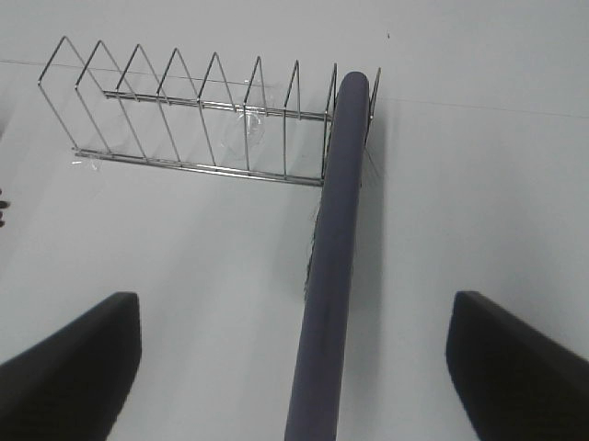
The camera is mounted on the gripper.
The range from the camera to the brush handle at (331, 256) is 33 cm.
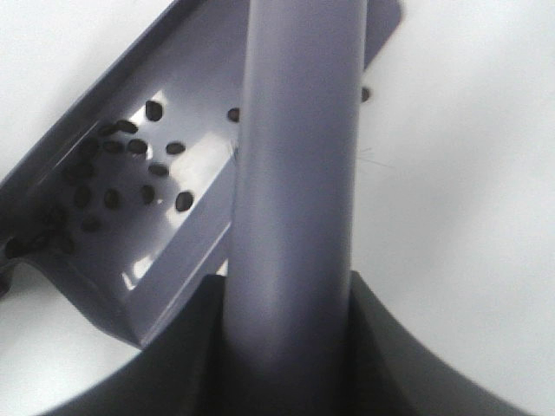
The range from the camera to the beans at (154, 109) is 24 cm.
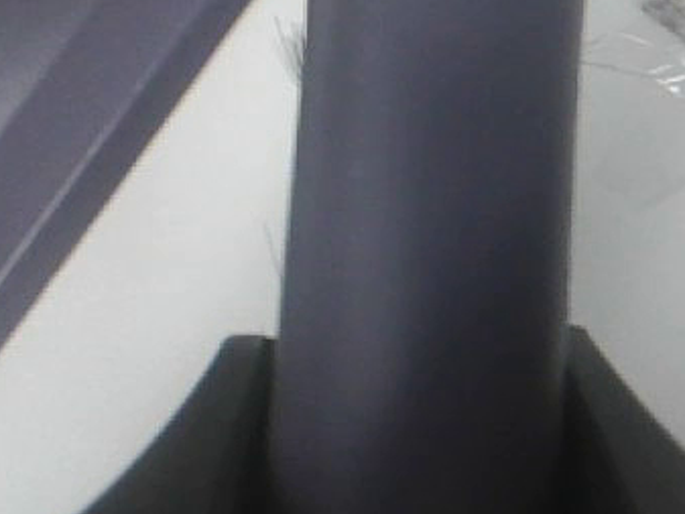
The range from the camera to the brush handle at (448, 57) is 10 cm.
